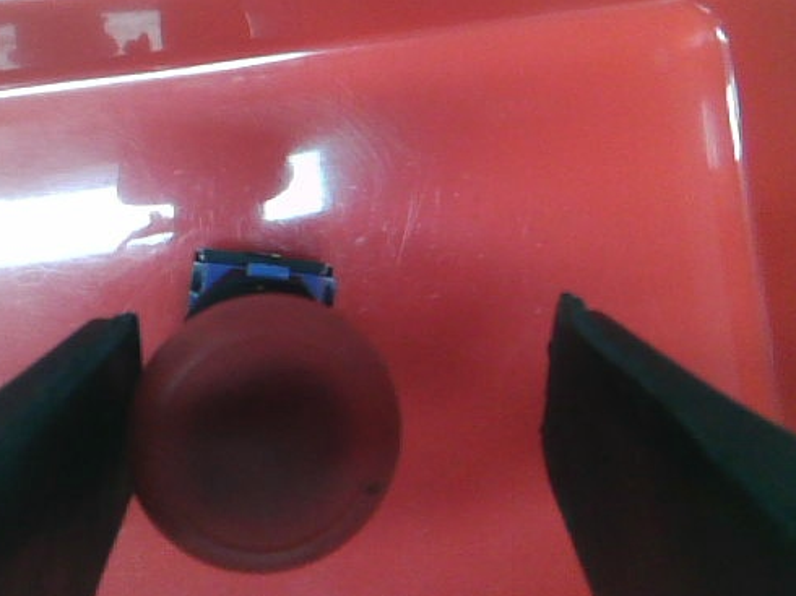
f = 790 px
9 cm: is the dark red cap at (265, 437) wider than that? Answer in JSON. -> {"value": false}
